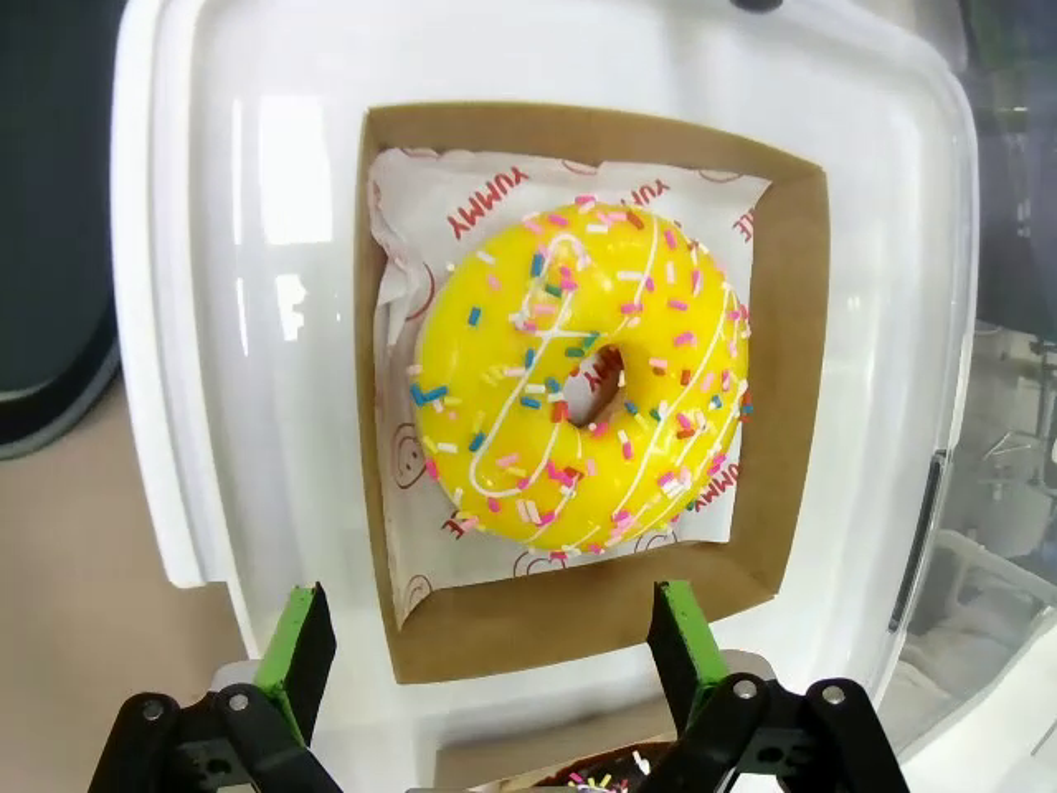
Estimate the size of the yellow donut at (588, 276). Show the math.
Real size ≈ 8.6 cm
Edges: (530, 545), (628, 210)
Size in the image = √((628 - 530)² + (545 - 210)²) = 349 px
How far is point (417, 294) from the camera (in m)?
0.14
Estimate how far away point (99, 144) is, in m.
0.12
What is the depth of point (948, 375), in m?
0.22
